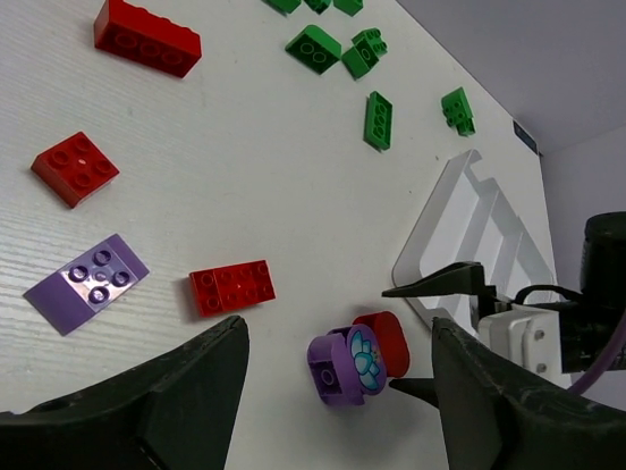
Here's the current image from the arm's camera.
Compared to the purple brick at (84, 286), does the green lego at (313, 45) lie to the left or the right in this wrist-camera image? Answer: Right
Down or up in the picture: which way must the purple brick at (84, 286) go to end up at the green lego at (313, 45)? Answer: Up
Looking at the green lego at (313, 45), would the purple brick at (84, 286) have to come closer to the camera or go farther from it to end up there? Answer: Farther
